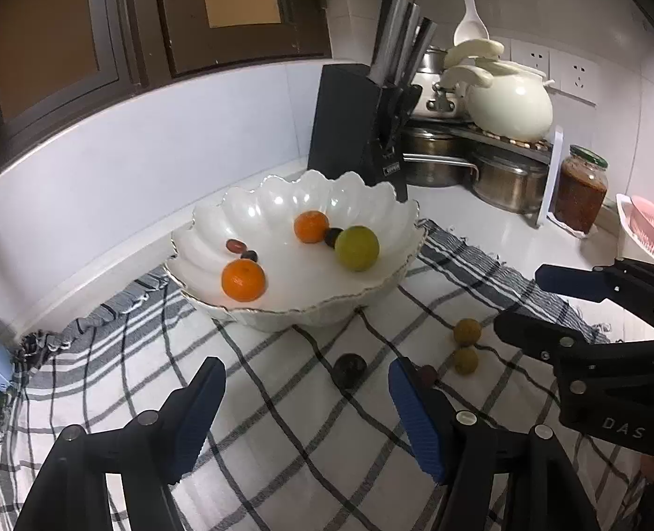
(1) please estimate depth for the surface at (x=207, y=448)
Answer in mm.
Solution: roughly 176 mm
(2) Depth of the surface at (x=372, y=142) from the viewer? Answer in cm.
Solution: roughly 36.5 cm
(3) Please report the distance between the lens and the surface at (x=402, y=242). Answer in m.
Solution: roughly 0.301 m
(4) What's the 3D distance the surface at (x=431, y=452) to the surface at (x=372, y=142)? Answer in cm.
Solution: roughly 37.4 cm
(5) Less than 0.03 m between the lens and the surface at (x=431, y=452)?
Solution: no
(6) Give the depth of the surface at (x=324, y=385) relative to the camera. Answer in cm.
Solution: roughly 22.1 cm
